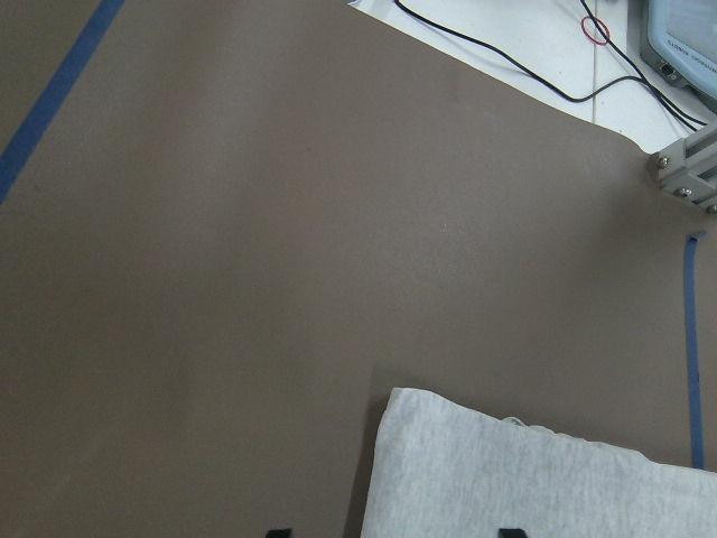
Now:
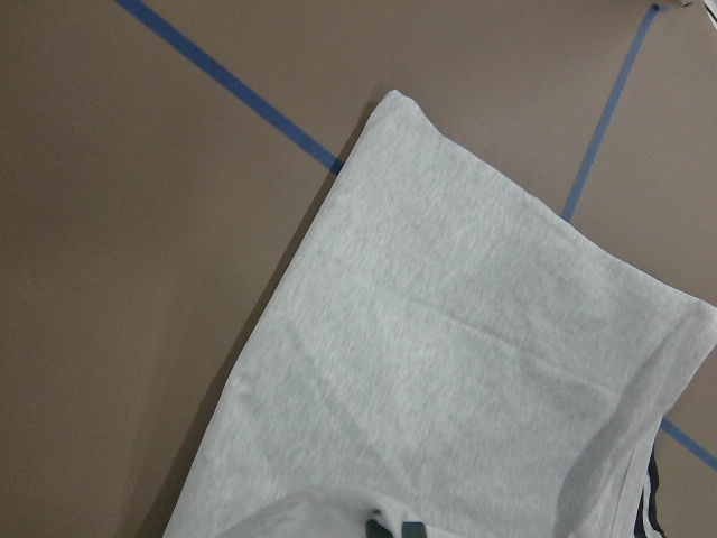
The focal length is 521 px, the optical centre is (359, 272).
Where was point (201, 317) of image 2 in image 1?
out of view
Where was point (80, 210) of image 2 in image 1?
out of view
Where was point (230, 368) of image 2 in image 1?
out of view
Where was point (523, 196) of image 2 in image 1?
out of view
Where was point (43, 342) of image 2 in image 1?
out of view
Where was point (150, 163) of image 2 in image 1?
out of view
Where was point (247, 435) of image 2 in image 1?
out of view
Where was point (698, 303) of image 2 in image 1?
out of view
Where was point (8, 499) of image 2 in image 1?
out of view
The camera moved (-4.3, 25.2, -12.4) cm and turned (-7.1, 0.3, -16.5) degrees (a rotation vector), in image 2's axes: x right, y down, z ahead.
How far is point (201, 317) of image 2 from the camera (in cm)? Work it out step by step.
Same point in image 1: out of view, so can't triangulate
Depth by eye ≈ 28.8 cm
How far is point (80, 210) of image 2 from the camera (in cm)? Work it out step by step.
Same point in image 1: out of view, so can't triangulate
Depth by eye ≈ 26.8 cm
